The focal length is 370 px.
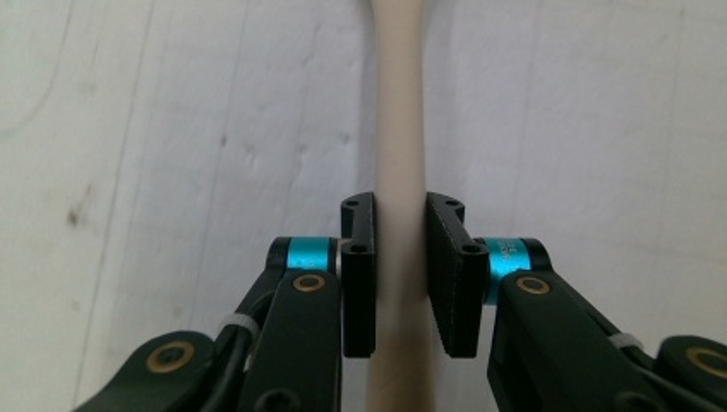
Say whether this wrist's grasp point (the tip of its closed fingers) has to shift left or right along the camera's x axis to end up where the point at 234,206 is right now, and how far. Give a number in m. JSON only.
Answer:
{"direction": "left", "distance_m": 0.051}

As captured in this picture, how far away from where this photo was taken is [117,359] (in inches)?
4.60

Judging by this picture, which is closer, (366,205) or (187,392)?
(187,392)

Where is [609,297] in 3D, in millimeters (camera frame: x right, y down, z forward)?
(80, 30, 120)

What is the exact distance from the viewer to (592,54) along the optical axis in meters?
0.123

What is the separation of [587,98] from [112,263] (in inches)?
6.43

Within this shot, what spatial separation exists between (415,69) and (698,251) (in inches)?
4.36

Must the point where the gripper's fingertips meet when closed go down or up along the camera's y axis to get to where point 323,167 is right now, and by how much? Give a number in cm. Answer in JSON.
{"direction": "up", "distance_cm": 2.0}

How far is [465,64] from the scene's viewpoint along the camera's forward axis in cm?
12.2

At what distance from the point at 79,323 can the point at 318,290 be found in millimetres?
100

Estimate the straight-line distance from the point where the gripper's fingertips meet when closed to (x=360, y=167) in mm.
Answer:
23

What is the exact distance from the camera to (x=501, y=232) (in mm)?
120

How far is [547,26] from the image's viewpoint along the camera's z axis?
0.123 meters

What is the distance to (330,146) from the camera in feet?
0.395

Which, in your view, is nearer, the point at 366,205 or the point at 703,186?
the point at 366,205

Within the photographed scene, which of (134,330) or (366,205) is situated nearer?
(366,205)

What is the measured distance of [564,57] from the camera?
123 mm

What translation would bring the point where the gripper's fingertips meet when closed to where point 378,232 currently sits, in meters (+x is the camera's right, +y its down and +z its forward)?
(-0.006, -0.001, -0.021)

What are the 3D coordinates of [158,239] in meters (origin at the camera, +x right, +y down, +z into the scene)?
(-0.066, 0.011, 0.119)

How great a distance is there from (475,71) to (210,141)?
0.294 feet

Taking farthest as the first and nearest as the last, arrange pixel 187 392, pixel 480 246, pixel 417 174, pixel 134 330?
1. pixel 134 330
2. pixel 417 174
3. pixel 480 246
4. pixel 187 392

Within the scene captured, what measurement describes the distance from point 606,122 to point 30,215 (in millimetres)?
189

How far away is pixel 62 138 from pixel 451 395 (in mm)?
149

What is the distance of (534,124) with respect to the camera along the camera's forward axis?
12.2 centimetres

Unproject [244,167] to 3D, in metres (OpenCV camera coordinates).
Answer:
(-0.038, -0.012, 0.120)

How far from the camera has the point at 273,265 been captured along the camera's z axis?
2.91 inches

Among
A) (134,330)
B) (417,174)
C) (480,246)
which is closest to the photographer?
(480,246)
